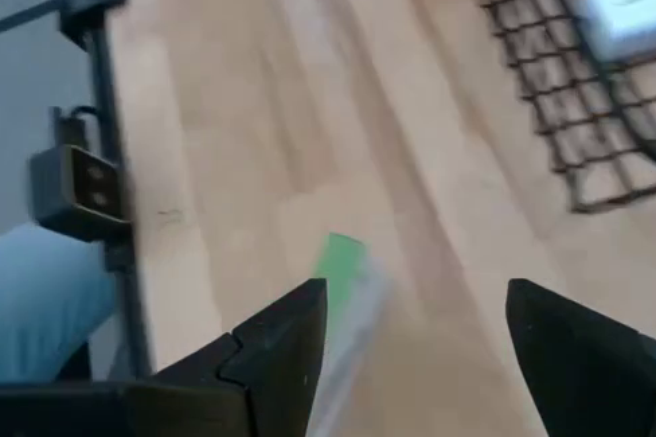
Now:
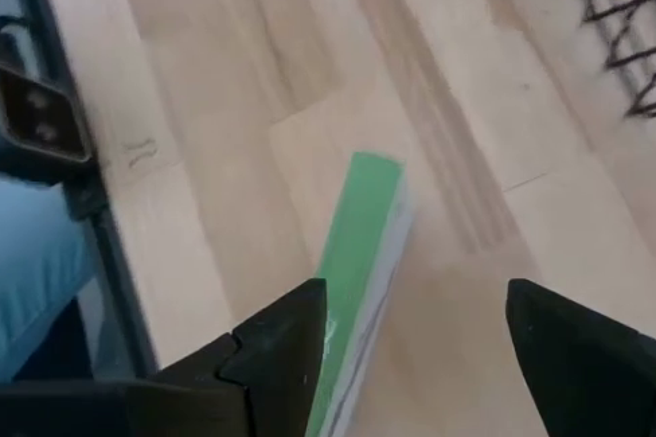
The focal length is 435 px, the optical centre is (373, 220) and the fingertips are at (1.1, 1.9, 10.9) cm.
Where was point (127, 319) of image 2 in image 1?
[134, 346]
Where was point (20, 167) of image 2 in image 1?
[75, 225]
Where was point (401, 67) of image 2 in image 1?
[387, 164]
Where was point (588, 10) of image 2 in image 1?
[540, 126]
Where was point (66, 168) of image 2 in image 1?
[109, 227]
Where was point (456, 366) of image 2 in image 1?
[421, 411]
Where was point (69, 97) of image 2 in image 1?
[118, 170]
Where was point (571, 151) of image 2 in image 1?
[523, 237]
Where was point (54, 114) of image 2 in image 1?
[106, 185]
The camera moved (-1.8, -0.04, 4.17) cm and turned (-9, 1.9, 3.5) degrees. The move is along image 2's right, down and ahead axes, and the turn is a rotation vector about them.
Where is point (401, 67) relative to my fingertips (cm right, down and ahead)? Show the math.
Same point in image 1: (387, 164)
Lens distortion: small
Without the rotation = (387, 164) rotated by (9, -1.9, -3.5) degrees = (367, 92)
Disparity in x = 367 − 401 = -34 px
Pixels from centre = 367 − 373 = -6 px
Depth = (focal length × move right − pixels from centre × move ahead) / disparity = (435 × (-1.8) − (-6) × 4.17) / (-34) = (-783 − (-25.02)) / (-34) = -757.98 / (-34) = 22.3 cm
Right of the camera = (x − centre x) × depth / focal length = (401 − 373) × 22.3 / 435 = 1.4 cm
Down from the camera = (y − centre y) × depth / focal length = (67 − 220) × 22.3 / 435 = -7.8 cm
From the fingertips = (right, down, depth) − fingertips = (1.4, -7.8, 22.3) − (1.1, 1.9, 10.9) = (0.3, -9.7, 11.4) cm
Between the fingers? no
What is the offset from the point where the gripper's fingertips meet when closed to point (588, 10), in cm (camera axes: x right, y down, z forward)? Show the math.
Same point in image 1: (540, 126)
Lens distortion: small
Without the rotation = (540, 126) rotated by (9, -1.9, -3.5) degrees = (523, 43)
Disparity in x = 523 − 588 = -65 px
Pixels from centre = 523 − 373 = 150 px
Depth = (focal length × move right − pixels from centre × move ahead) / disparity = (435 × (-1.8) − 150 × 4.17) / (-65) = (-783 − 625.5) / (-65) = -1408.5 / (-65) = 21.7 cm
Right of the camera = (x − centre x) × depth / focal length = (588 − 373) × 21.7 / 435 = 10.7 cm
Down from the camera = (y − centre y) × depth / focal length = (10 − 220) × 21.7 / 435 = -10.5 cm
From the fingertips = (right, down, depth) − fingertips = (10.7, -10.5, 21.7) − (1.1, 1.9, 10.9) = (9.6, -12.4, 10.8) cm
Between the fingers? no
